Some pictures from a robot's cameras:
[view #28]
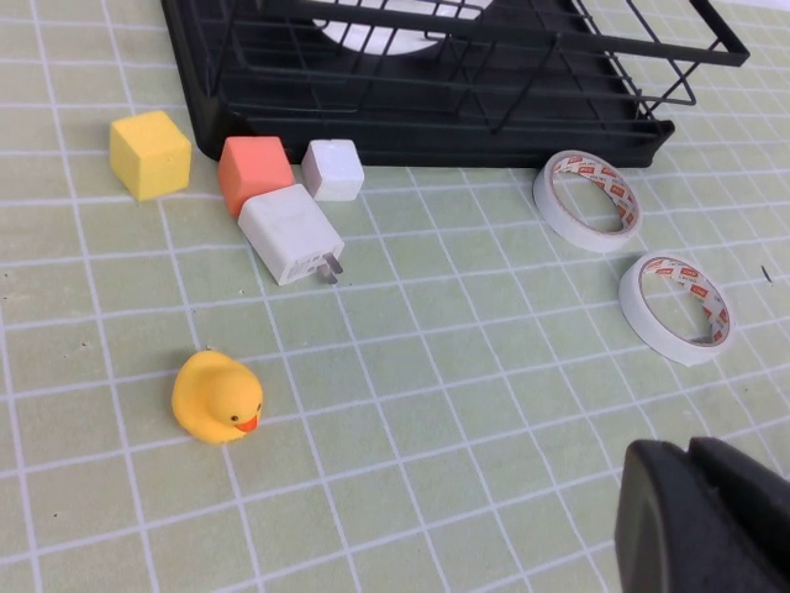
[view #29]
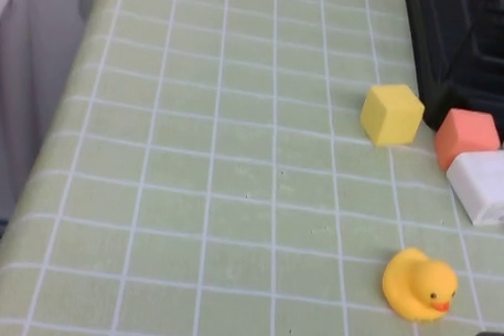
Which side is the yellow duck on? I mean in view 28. left
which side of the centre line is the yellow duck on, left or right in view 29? right
